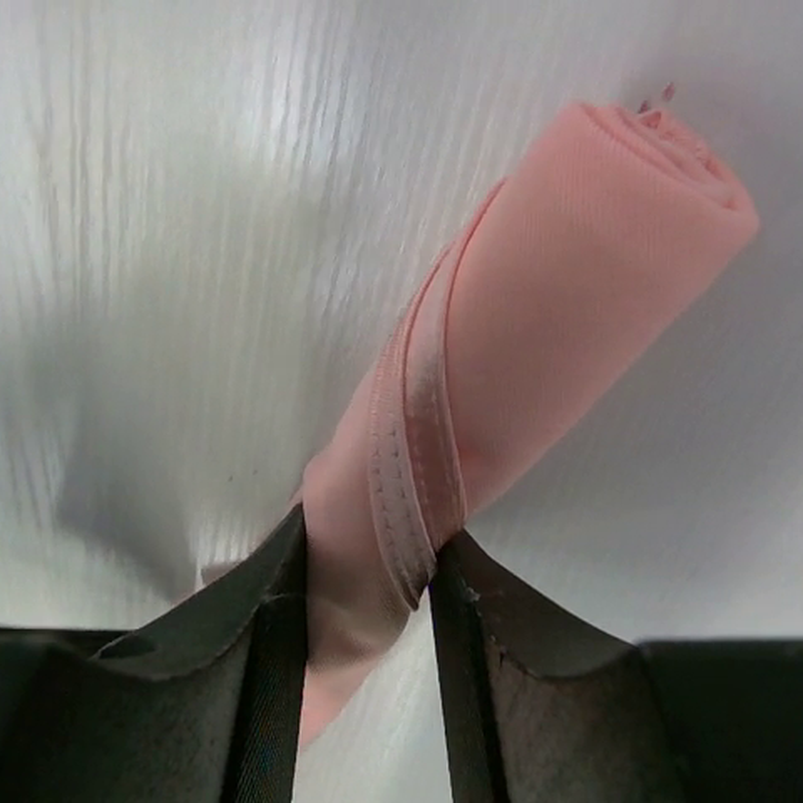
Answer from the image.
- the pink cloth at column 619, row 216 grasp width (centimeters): 3
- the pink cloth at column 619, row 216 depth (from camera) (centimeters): 10
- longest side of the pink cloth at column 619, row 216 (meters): 0.10
